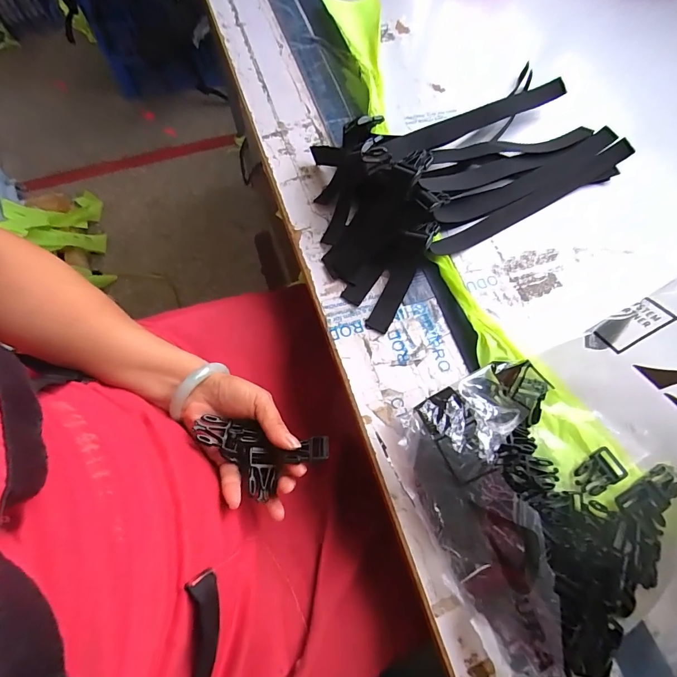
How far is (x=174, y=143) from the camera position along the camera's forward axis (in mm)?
1481

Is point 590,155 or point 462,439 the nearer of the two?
point 462,439

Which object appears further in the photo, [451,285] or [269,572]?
[451,285]

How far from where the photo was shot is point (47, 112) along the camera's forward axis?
1.540 meters

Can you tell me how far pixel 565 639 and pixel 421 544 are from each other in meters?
0.122

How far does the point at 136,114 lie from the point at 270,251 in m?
0.826

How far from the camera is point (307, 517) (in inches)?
16.84

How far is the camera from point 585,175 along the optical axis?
1.604 feet

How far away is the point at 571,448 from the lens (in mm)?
369

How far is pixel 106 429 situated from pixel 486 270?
0.406 metres

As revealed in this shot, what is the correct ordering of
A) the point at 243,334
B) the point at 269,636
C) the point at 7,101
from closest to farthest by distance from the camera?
the point at 269,636, the point at 243,334, the point at 7,101

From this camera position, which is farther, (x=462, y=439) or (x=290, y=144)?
(x=290, y=144)

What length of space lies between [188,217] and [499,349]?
49.97 inches

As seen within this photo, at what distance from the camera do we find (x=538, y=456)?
36.2 cm

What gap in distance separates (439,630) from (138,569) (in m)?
0.242

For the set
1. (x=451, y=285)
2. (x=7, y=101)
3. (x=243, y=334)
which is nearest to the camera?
(x=451, y=285)

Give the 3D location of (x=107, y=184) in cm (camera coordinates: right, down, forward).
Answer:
(-82.9, -55.1, 137.6)

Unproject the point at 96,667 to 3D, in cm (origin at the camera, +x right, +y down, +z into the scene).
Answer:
(-13.6, 18.6, 21.7)

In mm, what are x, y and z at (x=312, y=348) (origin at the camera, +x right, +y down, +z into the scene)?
(-31, 12, 459)

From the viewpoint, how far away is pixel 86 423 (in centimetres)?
28.7

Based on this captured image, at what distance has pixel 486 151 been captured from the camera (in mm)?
462

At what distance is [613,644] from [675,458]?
17.7cm

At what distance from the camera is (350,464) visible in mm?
452
